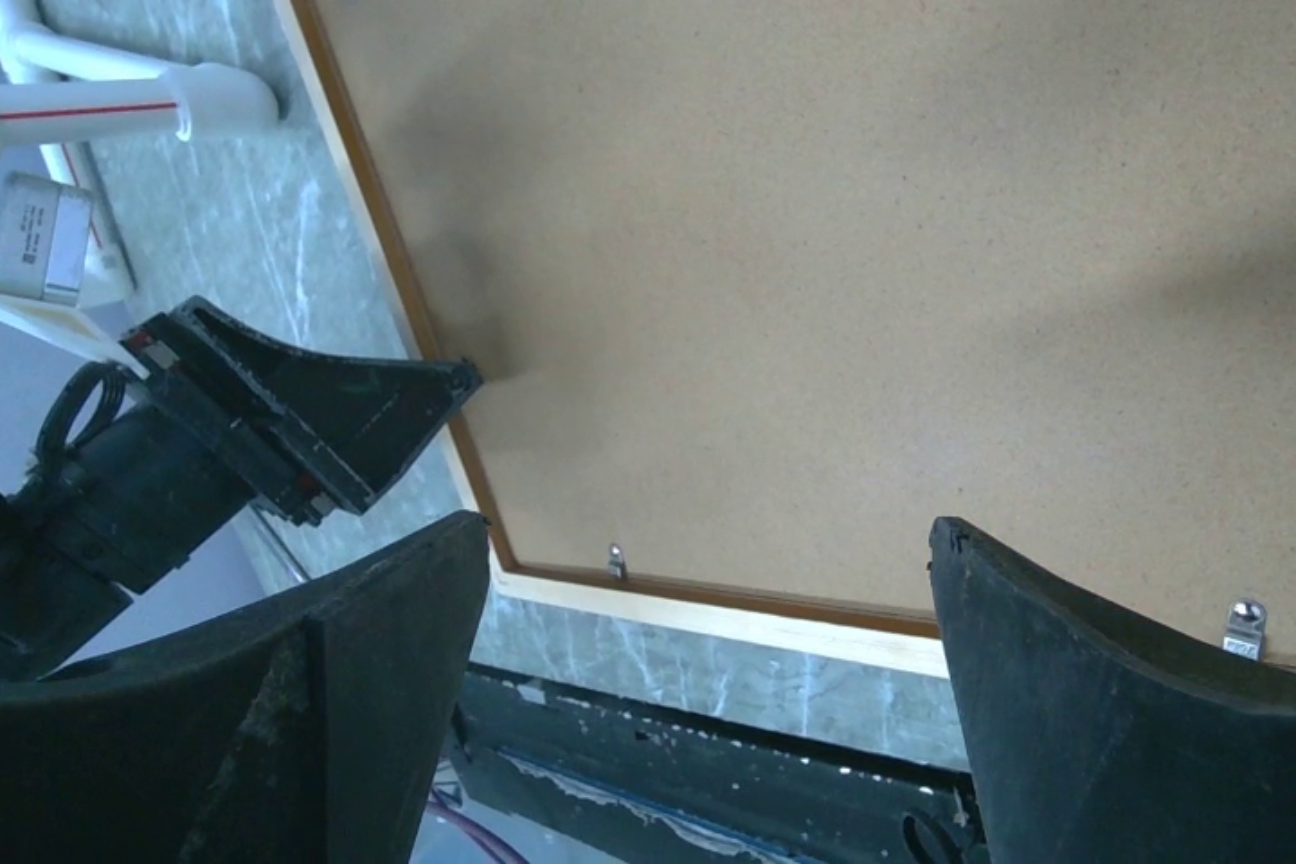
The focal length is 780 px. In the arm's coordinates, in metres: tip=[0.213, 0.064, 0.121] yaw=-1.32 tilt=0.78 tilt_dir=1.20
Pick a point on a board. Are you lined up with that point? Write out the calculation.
Board: at (877, 265)
Spot straight below the gripper: (959, 362)
Gap right in the picture: about -0.029 m
Gap up in the picture: about 0.024 m
Picture right, in the arm's axes = (cos(yaw), sin(yaw)) = (cos(-1.32), sin(-1.32)) = (0.248, -0.969)
Picture up, in the arm's axes = (-sin(yaw), cos(yaw)) = (0.969, 0.248)
Move = gap right * picture right + gap up * picture up = -0.029 * (0.248, -0.969) + 0.024 * (0.969, 0.248) = (0.016, 0.034) m
Goal = tip + move = (0.213, 0.064) + (0.016, 0.034) = (0.229, 0.098) m
Distance to move = sqrt(0.016^2 + 0.034^2) = 0.038 m
Lined up (within 0.02 m)? 0.038 >= 0.02, so no
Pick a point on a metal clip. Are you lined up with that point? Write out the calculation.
Metal clip: at (1248, 612)
Spot straight below the gripper: (959, 362)
Gap right in the picture: about 0.085 m
Gap up in the picture: about -0.051 m
Picture right, in the arm's axes = (cos(yaw), sin(yaw)) = (cos(-1.32), sin(-1.32)) = (0.248, -0.969)
Picture up, in the arm's axes = (-sin(yaw), cos(yaw)) = (0.969, 0.248)
Move = gap right * picture right + gap up * picture up = 0.085 * (0.248, -0.969) + (-0.051) * (0.969, 0.248) = (-0.028, -0.095) m
Goal = tip + move = (0.213, 0.064) + (-0.028, -0.095) = (0.185, -0.031) m
Distance to move = sqrt((-0.028)^2 + (-0.095)^2) = 0.099 m
Lined up (within 0.02 m)? 0.099 >= 0.02, so no
